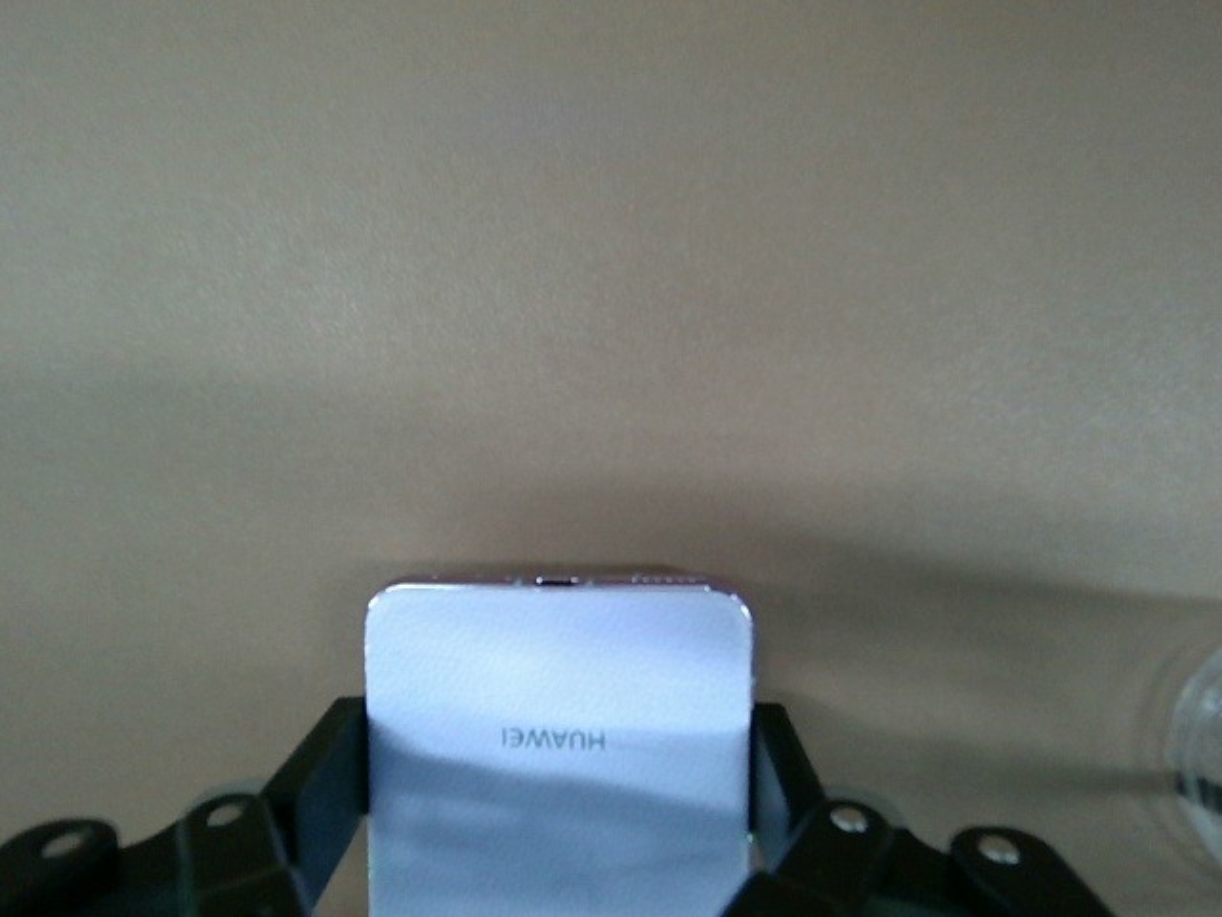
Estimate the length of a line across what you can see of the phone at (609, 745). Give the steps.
Real size ≈ 7.2 cm
Edges: (369, 745), (749, 745)
Size in pixels = 749 − 369 = 380 px
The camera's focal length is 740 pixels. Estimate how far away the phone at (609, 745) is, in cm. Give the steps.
Distance from the camera = focal length × real size / size in pixels = 740 × 7.2 / 380 = 14.0 cm
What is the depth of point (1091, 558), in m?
0.156
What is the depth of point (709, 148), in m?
0.154
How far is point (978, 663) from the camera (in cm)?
15.8
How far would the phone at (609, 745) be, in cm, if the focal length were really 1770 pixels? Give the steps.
Distance from the camera = focal length × real size / size in pixels = 1770 × 7.2 / 380 = 33.5 cm
